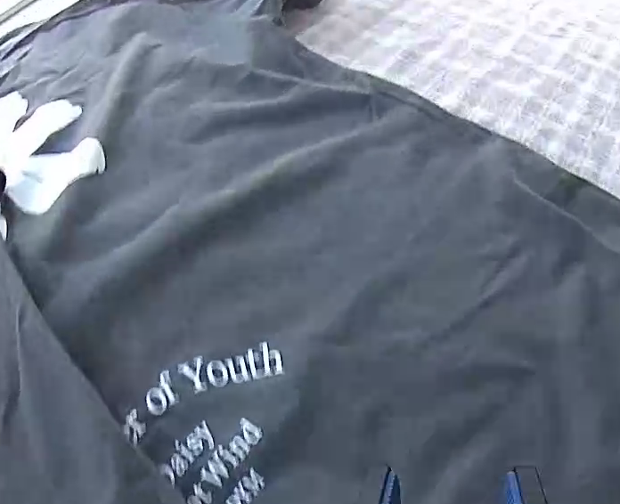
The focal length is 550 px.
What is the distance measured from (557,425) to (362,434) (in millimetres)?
82

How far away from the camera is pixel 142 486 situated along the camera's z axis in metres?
0.198

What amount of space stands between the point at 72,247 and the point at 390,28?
288 millimetres

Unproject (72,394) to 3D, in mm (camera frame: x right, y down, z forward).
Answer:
(-109, 57, 225)

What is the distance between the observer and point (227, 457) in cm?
20.4

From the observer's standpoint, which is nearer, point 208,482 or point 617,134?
point 208,482

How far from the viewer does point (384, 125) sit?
324mm

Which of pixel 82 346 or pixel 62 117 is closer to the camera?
pixel 82 346

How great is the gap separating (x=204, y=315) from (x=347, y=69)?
0.683ft

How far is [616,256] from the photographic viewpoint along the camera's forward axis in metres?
0.256

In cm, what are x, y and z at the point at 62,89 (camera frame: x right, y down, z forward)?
(-19.5, -12.7, 38.1)

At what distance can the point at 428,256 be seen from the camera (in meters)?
0.261

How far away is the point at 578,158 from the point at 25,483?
34.8 cm

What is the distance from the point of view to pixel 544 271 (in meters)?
0.252

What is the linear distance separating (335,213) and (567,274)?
121 mm

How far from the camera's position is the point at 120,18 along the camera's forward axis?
0.439 m

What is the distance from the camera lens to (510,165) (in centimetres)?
29.8

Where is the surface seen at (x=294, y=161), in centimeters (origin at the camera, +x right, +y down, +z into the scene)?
(-1.0, -5.0, 30.6)

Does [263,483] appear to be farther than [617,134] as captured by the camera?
No

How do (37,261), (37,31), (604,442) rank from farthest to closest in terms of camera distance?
(37,31), (37,261), (604,442)

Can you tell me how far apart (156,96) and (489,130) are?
0.712 feet

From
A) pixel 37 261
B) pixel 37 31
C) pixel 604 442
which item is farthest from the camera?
pixel 37 31

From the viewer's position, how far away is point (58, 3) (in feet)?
1.706
